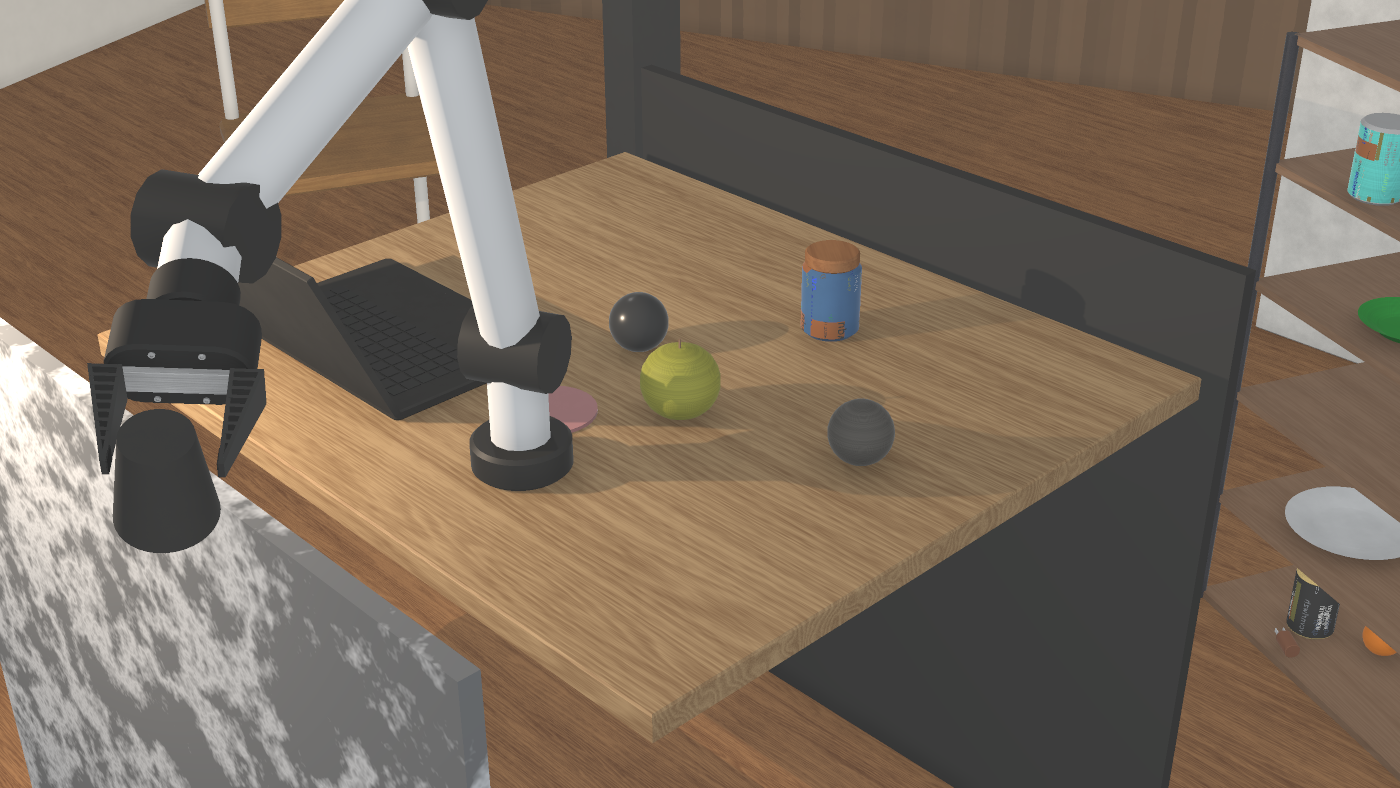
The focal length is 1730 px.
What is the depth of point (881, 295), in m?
2.054
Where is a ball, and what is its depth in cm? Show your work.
Position in the image: (861, 432)
Opposite edges: (827, 432), (894, 432)
Apparent span = 894 - 827 = 67 px
Real span ≈ 6.5 cm
Depth = focal length * real span / apparent span = 1730 * 6.5 / 67 = 167.8 cm
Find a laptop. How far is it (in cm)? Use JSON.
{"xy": [381, 323], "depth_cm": 196.6}
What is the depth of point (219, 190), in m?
1.300
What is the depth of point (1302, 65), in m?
3.459
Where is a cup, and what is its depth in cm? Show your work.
Position in the image: (162, 484)
Opposite edges: (167, 409), (167, 552)
Apparent span = 552 - 409 = 143 px
Real span ≈ 9.7 cm
Depth = focal length * real span / apparent span = 1730 * 9.7 / 143 = 117.3 cm
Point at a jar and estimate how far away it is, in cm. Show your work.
Position in the image: (831, 290)
Opposite edges: (829, 341), (833, 240)
Apparent span = sqrt((833 - 829)^2 + (341 - 240)^2) = 101 px
Real span ≈ 11.3 cm
Depth = focal length * real span / apparent span = 1730 * 11.3 / 101 = 193.6 cm
